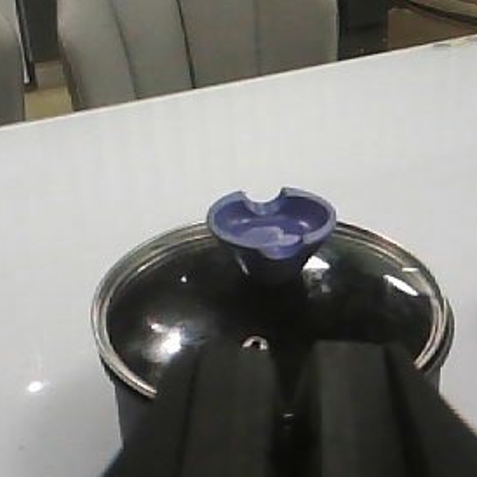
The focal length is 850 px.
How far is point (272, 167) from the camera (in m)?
0.795
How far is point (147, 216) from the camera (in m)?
0.711
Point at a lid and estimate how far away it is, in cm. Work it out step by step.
Location: (180, 293)
Endpoints: (92, 314), (443, 296)
Size in pixels = √((443 - 92)² + (314 - 296)²) = 351 px
Real size ≈ 17.2 cm
Distance from the camera = focal length × real size / size in pixels = 850 × 17.2 / 351 = 41.7 cm
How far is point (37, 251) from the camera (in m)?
0.660
